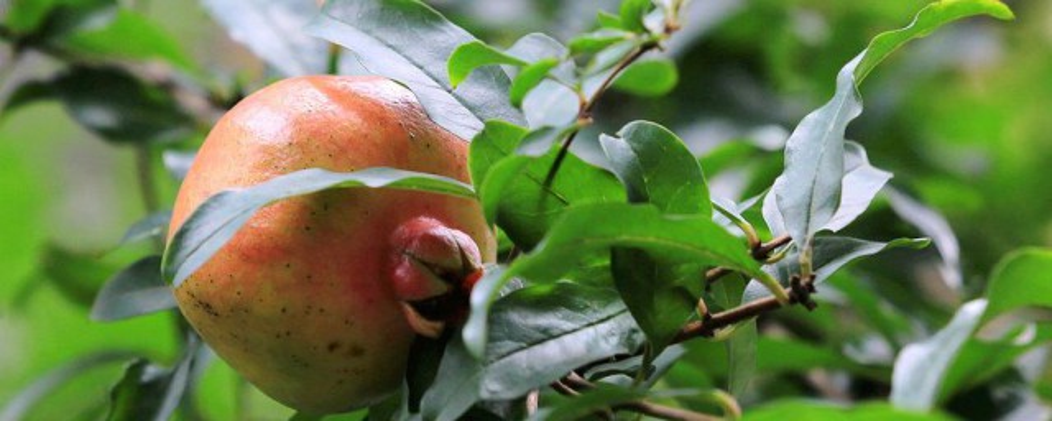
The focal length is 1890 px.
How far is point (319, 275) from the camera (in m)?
0.45
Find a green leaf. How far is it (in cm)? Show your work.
Location: (599, 240)
Endpoints: (477, 283), (720, 227)
Size in the image = √((720 - 477)² + (283 - 227)²) = 249 px
Real size ≈ 5.6 cm
Depth = focal length · real size / size in the image = 1890 · 5.6 / 249 = 42.5 cm
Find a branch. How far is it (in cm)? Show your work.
Location: (748, 311)
Endpoints: (673, 339), (814, 286)
Size in the image = √((814 - 673)² + (339 - 286)²) = 151 px
Real size ≈ 3.6 cm
Depth = focal length · real size / size in the image = 1890 · 3.6 / 151 = 45.1 cm
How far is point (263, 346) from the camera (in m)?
0.45
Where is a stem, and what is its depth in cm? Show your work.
Location: (590, 104)
Endpoints: (544, 188), (650, 41)
Size in the image = √((650 - 544)² + (188 - 41)²) = 181 px
Real size ≈ 4.3 cm
Depth = focal length · real size / size in the image = 1890 · 4.3 / 181 = 44.9 cm
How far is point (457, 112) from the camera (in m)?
0.48
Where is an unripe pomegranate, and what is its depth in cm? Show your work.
Location: (331, 244)
Endpoints: (304, 411), (357, 79)
Size in the image = √((357 - 304)² + (411 - 79)²) = 336 px
Real size ≈ 8.1 cm
Depth = focal length · real size / size in the image = 1890 · 8.1 / 336 = 45.6 cm
